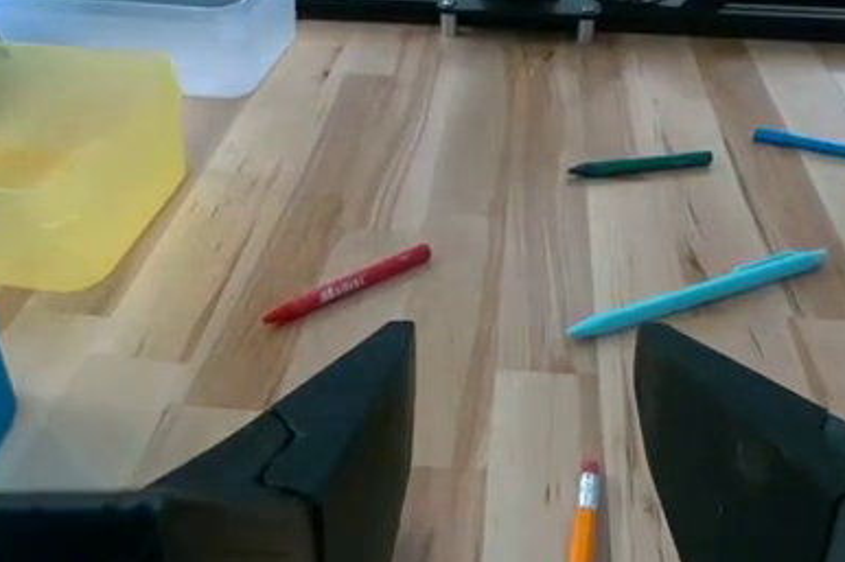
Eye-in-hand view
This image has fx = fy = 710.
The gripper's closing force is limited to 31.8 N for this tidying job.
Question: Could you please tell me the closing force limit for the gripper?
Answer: The gripper's closing force is limited to 31.8 N.

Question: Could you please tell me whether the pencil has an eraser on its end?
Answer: Yes, the pencil has an eraser on its end.

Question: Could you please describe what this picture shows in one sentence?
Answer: Two dark gripper fingers reach over a wooden tabletop scattered with a red crayon, a dark green crayon, a light teal pen, an orange pencil and a blue stick-like item, with yellow and clear containers at the left.

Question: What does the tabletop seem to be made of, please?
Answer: Wood planks

Question: Give the along-axis distance from the fingertip plane to the light teal pen at (699, 294).
Answer: To be level with the light teal pen at (699, 294), the gripper must still advance 20.6cm.

